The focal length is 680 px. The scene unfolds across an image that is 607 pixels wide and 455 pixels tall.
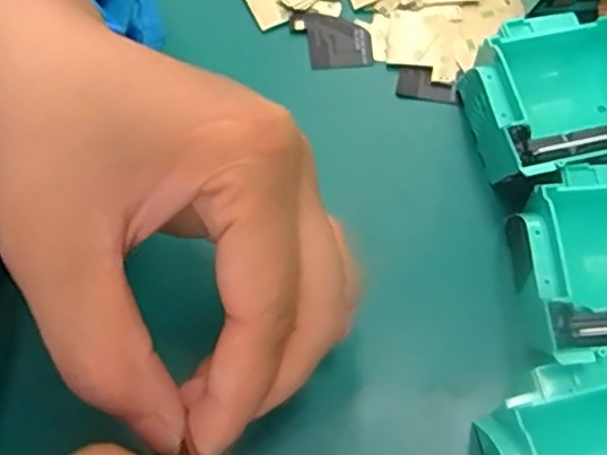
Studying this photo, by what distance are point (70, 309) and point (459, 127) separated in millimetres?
189

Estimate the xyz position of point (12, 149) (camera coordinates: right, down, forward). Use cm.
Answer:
(-6.7, -1.8, 17.0)

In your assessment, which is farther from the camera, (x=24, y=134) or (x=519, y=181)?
(x=519, y=181)

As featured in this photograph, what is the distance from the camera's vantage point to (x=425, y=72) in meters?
0.31

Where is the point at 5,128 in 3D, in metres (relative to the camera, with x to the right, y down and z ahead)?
(-0.069, -0.023, 0.172)

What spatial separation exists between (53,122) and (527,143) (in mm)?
164

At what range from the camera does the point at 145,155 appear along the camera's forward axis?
0.534 ft

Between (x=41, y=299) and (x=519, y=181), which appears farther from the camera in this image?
(x=519, y=181)

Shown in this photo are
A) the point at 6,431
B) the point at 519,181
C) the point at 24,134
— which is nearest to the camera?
the point at 24,134

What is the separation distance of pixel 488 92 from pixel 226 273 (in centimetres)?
14.7

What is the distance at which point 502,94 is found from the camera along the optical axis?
0.26 m

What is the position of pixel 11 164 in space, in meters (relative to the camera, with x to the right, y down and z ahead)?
(-0.067, -0.015, 0.170)

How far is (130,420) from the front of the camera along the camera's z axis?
174mm

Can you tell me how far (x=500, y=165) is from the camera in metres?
0.28

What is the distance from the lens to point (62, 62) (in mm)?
172

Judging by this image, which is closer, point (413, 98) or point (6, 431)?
point (6, 431)

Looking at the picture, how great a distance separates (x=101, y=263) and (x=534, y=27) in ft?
0.68

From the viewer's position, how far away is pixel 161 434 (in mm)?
176

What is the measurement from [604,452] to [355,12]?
22.5cm

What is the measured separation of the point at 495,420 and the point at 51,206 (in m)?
0.16

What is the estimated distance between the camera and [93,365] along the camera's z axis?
0.17 meters

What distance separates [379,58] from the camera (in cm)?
31.8

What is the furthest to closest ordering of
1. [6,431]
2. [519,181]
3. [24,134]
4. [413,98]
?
[413,98], [519,181], [6,431], [24,134]
